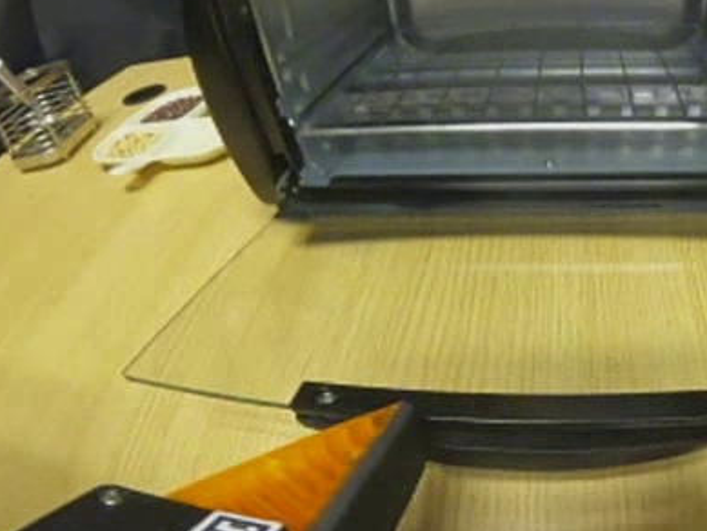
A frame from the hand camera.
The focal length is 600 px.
Input: Say the depth of the spot at 566,495. Answer in cm. Tell me briefly.
Output: Roughly 21.7 centimetres from the viewpoint.
Input: So is the spot at 102,168 further from the camera than 26 centimetres, would you say? Yes or no?
Output: yes
Input: Report the point-to-point distance between the spot at 566,495 and the spot at 102,168. Answer in cm. Tell me briefly.
Output: Roughly 57.1 centimetres.
Input: How much distance separates the camera from the spot at 168,184 in cm? Answer in a sentence.
Output: The depth is 52.9 centimetres.
Input: What distance is there between the spot at 302,222 and the spot at 255,215 in cm? Tell me briefly.
Output: ~5.5 centimetres
Input: Need depth of the spot at 255,215 from the camera. Answer in cm. Answer in a sentence.
Output: I'd say 44.6 centimetres.
Input: Tell me: the spot at 275,17 or the spot at 302,222, which is nearer the camera? Answer in a sentence.
Output: That's the spot at 275,17.
